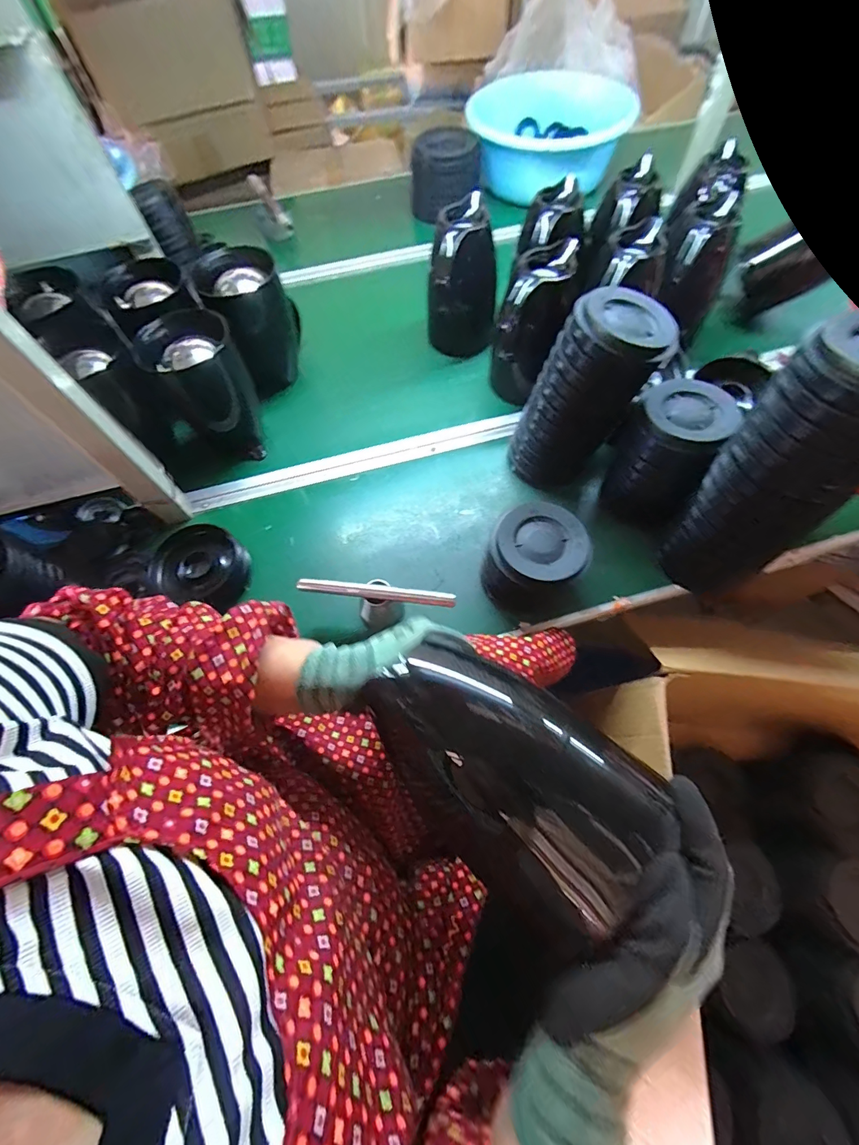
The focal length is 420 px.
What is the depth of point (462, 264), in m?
0.672
